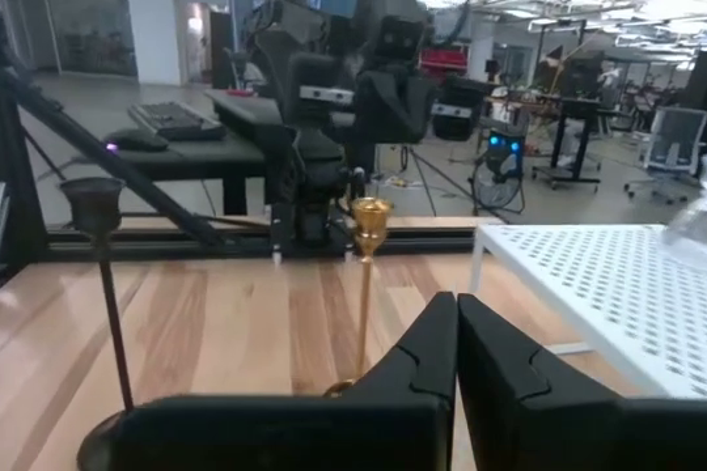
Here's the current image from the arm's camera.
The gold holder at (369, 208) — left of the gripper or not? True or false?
true
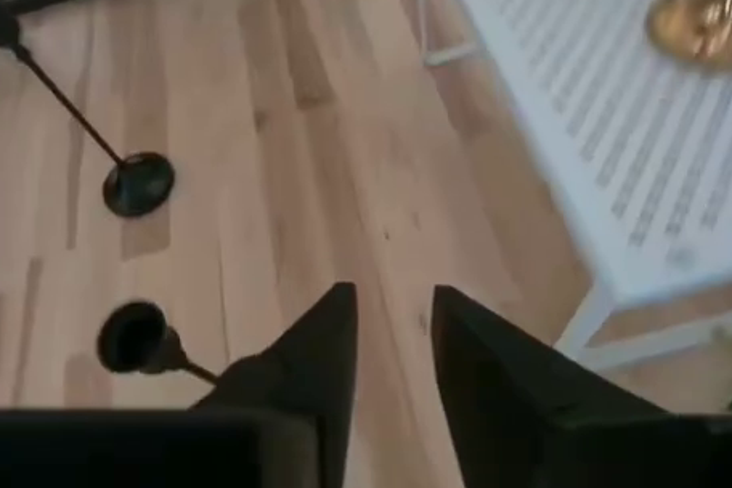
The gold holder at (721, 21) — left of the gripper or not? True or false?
false
